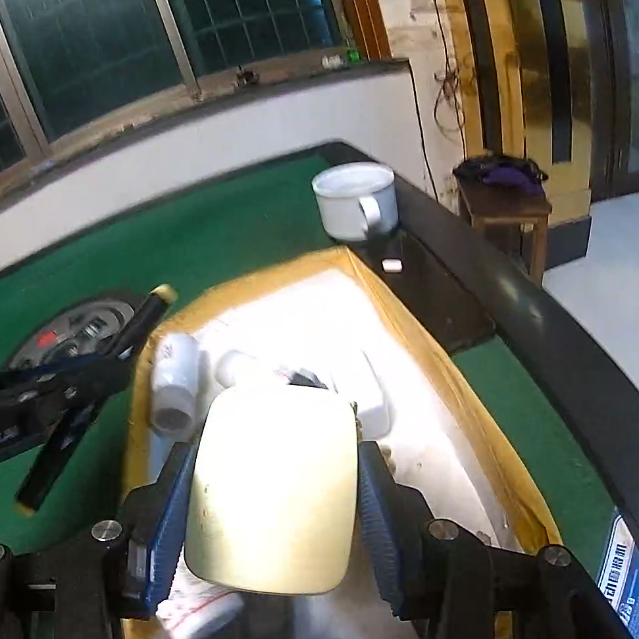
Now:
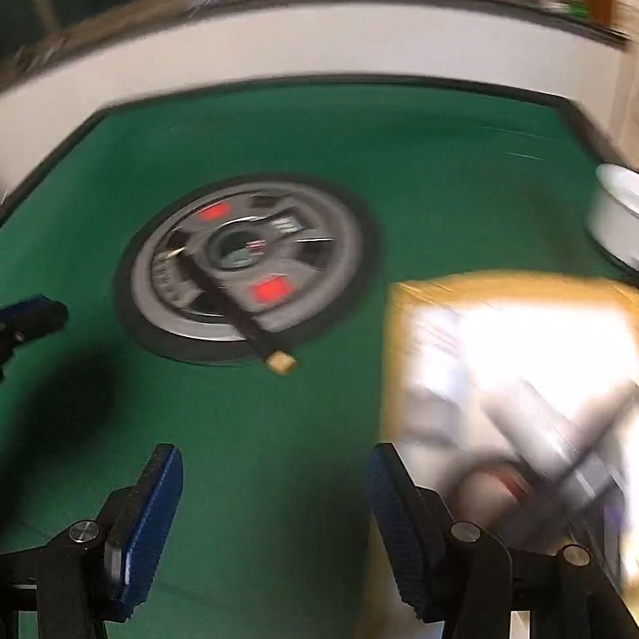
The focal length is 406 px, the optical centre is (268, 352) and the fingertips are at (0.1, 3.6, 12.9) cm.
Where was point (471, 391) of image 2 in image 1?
[207, 371]
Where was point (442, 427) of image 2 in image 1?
[175, 407]
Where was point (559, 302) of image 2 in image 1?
[280, 287]
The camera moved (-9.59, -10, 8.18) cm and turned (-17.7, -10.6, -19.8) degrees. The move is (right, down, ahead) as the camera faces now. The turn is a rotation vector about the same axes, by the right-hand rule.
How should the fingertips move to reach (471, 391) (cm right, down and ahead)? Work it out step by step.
Same point in image 1: (207, 371)
Lens distortion: too large to triangulate
Depth ≈ 21.1 cm
Right of the camera ≈ 11.6 cm
Down from the camera ≈ 2.3 cm
Offset = (right, down, depth) - fingertips = (11.6, 2.3, 21.1) - (0.1, 3.6, 12.9) = (11.5, -1.3, 8.2) cm
Between the fingers? no
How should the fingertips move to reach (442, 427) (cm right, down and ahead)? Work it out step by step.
Same point in image 1: (175, 407)
Lens distortion: too large to triangulate
Depth ≈ 19.3 cm
Right of the camera ≈ 8.9 cm
Down from the camera ≈ 3.9 cm
Offset = (right, down, depth) - fingertips = (8.9, 3.9, 19.3) - (0.1, 3.6, 12.9) = (8.8, 0.3, 6.4) cm
Between the fingers? no
